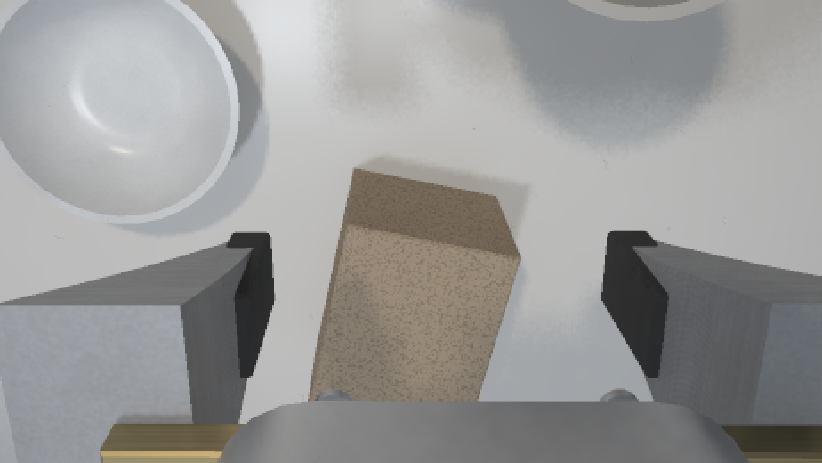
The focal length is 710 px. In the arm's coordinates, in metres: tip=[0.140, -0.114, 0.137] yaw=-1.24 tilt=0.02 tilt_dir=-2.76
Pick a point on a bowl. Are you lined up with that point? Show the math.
Bowl: at (109, 97)
Going straight down, the gripper lands at: (412, 104)
Offset right in the image ≈ -0.112 m
Offset up in the image ≈ 0.006 m
Image right, in the arm's axes = (cos(yaw), sin(yaw)) = (cos(-1.24), sin(-1.24)) = (0.325, -0.946)
Image up, in the arm's axes = (-sin(yaw), cos(yaw)) = (0.946, 0.325)
Move = offset right · image right + offset up · image up = -0.112 · (0.325, -0.946) + 0.006 · (0.946, 0.325) = (-0.031, 0.108) m
New position = tip + move = (0.140, -0.114) + (-0.031, 0.108) = (0.109, -0.006) m
Length of the move = √((-0.031)² + 0.108²) = 0.112 m
Lined up (within 0.02 m)? 0.112 ≥ 0.02, so no
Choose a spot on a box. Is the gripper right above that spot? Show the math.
Box: at (413, 292)
Going straight down, the gripper lands at: (412, 104)
Offset right in the image ≈ -0.002 m
Offset up in the image ≈ -0.048 m
Image right, in the arm's axes = (cos(yaw), sin(yaw)) = (cos(-1.24), sin(-1.24)) = (0.325, -0.946)
Image up, in the arm's axes = (-sin(yaw), cos(yaw)) = (0.946, 0.325)
Move = offset right · image right + offset up · image up = -0.002 · (0.325, -0.946) + (-0.048) · (0.946, 0.325) = (-0.046, -0.014) m
New position = tip + move = (0.140, -0.114) + (-0.046, -0.014) = (0.094, -0.128) m
Length of the move = √((-0.046)² + (-0.014)²) = 0.048 m
Lined up (within 0.02 m)? 0.048 ≥ 0.02, so no
